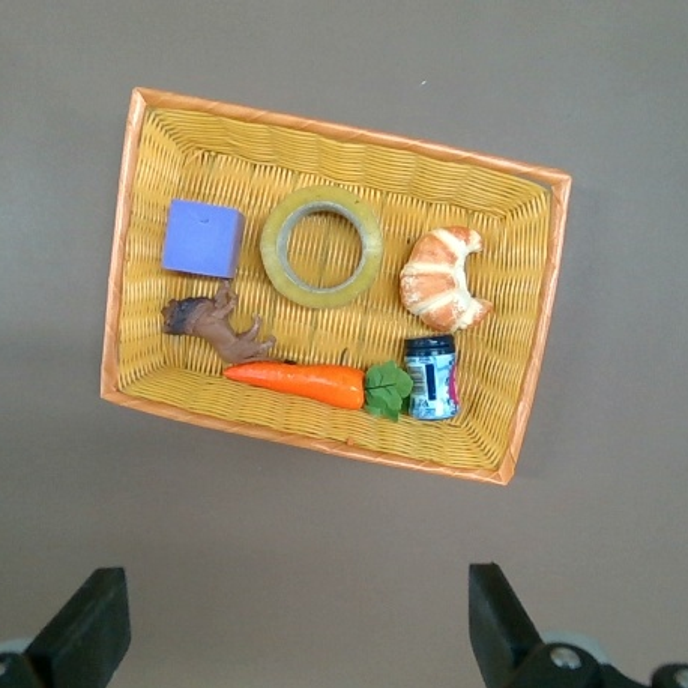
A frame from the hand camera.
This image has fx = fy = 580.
What horizontal direction, left or right, takes the carrot near 302,382 to the small can near 433,376 in this picture?
=> right
Would the gripper fingertips overshoot the carrot near 302,382 given a forward move of 6.5 in?
=> no
